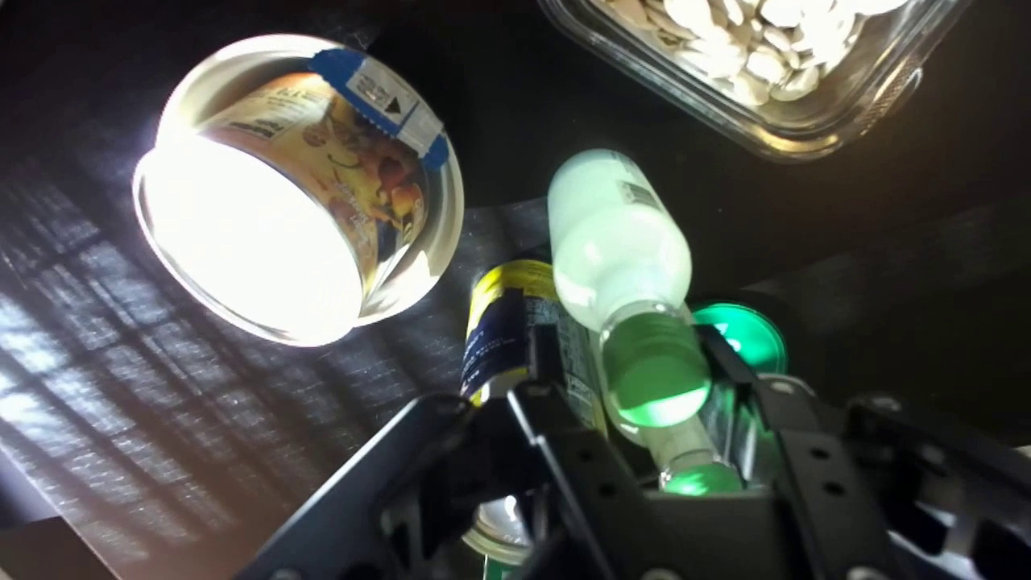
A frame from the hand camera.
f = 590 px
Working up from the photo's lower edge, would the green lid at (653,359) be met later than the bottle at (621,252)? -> no
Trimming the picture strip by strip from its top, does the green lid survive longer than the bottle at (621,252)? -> yes
